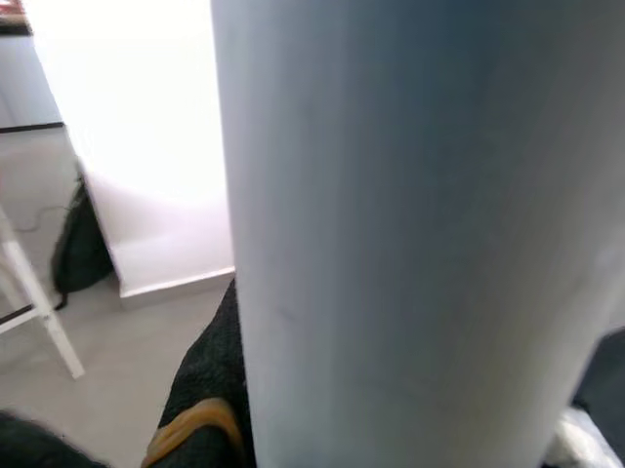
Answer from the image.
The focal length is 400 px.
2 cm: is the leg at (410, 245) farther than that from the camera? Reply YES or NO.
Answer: YES
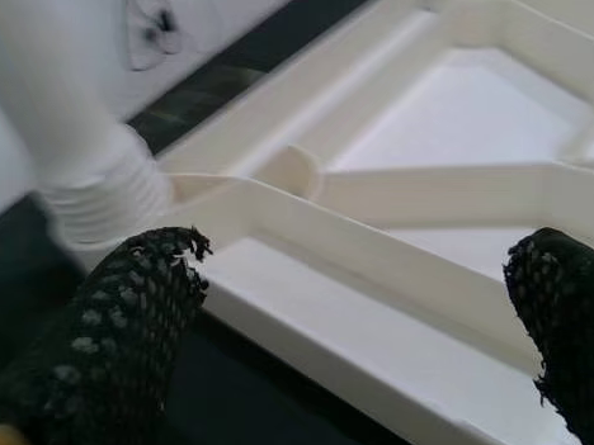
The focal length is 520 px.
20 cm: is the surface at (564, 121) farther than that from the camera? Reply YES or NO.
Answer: YES
